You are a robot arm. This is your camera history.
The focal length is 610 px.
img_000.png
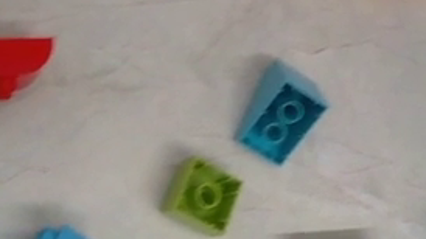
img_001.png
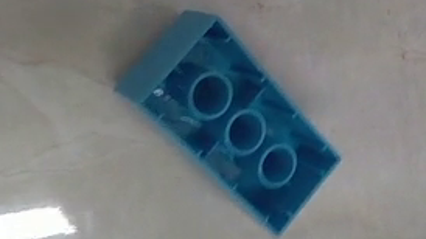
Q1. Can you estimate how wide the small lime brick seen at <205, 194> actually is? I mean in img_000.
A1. 4cm

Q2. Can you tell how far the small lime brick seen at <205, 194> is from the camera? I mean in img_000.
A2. 33cm

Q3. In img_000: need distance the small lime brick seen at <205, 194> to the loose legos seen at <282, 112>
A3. 7cm

